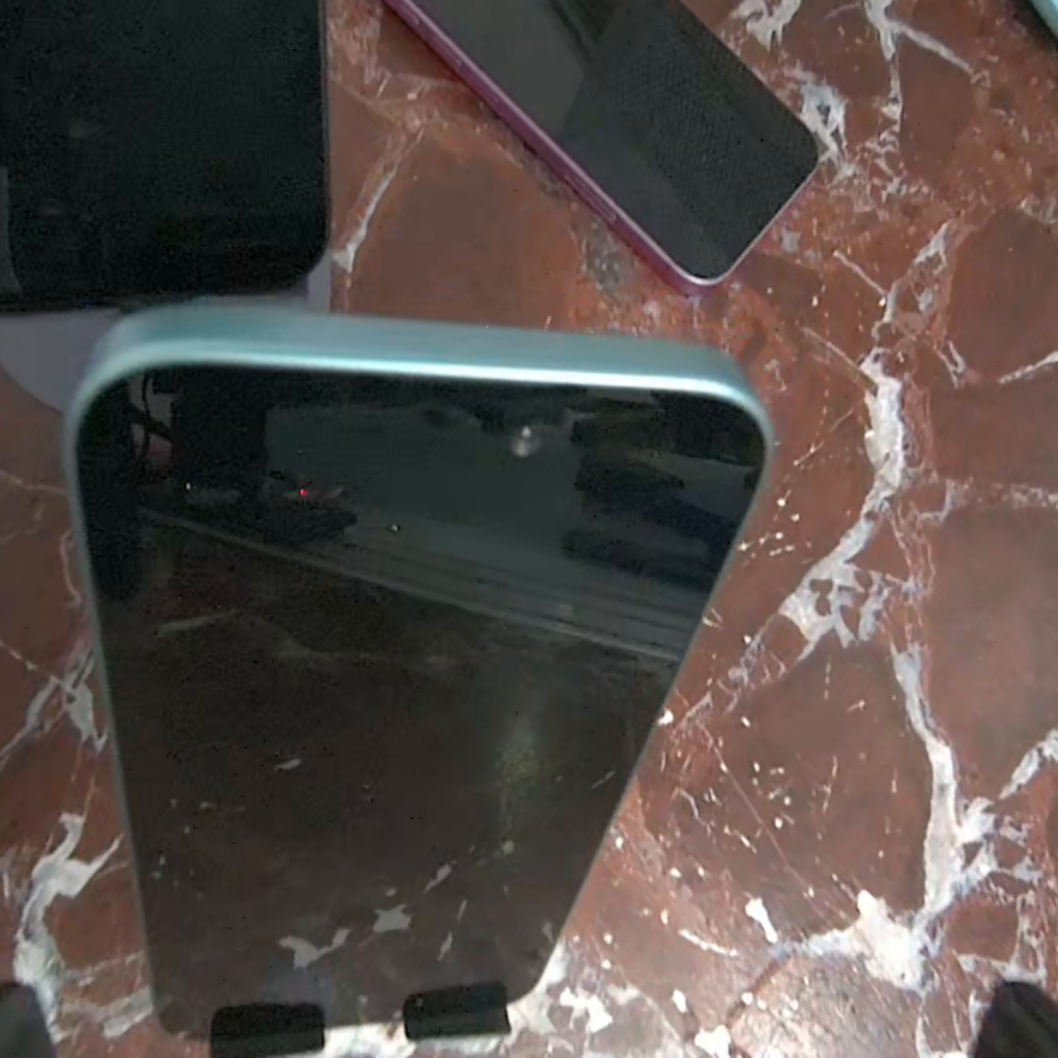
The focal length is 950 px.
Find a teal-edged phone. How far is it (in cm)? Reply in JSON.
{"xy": [412, 528], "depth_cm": 9.9}
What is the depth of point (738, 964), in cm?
22.6
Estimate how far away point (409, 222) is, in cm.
25.9
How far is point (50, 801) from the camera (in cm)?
20.0
